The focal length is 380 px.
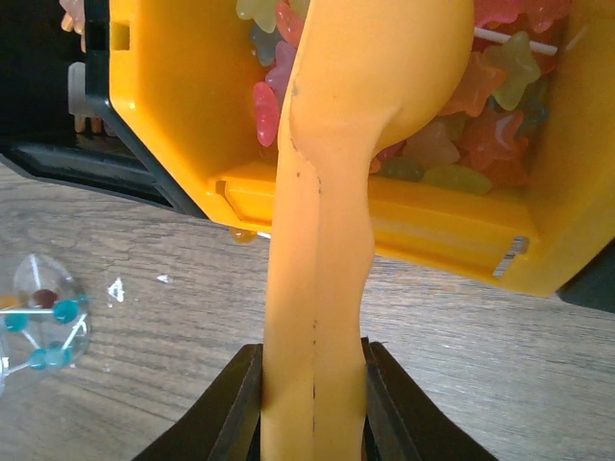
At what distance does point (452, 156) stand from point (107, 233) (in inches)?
7.74

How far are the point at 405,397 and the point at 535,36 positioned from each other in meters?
0.104

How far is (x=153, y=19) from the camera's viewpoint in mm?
91

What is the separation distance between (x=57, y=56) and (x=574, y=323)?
25.4cm

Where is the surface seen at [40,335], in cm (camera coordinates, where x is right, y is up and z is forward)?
(-18.1, -7.2, 25.4)

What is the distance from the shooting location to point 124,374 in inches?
9.40

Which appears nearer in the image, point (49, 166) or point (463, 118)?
point (463, 118)

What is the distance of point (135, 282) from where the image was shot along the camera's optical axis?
0.720 ft

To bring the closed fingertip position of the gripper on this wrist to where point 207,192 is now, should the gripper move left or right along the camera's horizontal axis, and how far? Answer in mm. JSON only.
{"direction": "left", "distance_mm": 33}

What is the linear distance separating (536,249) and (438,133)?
0.045 meters

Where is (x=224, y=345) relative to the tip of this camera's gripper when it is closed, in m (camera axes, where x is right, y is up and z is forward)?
(-0.045, -0.028, 0.107)

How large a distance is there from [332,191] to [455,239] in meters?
0.048

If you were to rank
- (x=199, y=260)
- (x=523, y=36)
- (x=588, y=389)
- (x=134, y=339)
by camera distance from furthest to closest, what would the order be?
1. (x=134, y=339)
2. (x=199, y=260)
3. (x=588, y=389)
4. (x=523, y=36)

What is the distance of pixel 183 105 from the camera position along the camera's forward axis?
10.8 centimetres

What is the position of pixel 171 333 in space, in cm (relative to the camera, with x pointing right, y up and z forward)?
(-7.8, -6.0, 21.6)

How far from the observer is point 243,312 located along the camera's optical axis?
0.193m

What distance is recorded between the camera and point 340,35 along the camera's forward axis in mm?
82

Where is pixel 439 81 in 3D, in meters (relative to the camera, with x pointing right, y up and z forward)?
(0.032, 0.036, 0.090)

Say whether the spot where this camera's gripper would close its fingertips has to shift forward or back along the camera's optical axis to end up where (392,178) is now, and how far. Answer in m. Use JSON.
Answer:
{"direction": "forward", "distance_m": 0.029}

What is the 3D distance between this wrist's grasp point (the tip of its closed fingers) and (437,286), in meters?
0.079

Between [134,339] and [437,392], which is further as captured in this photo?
[134,339]

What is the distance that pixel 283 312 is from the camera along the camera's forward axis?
7.3 cm

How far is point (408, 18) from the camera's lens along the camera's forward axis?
8.3 cm

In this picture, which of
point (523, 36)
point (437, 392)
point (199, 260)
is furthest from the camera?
point (199, 260)

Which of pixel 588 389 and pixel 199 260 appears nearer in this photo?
pixel 588 389

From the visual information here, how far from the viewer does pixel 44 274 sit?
251 millimetres

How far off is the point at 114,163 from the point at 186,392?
14.2 cm
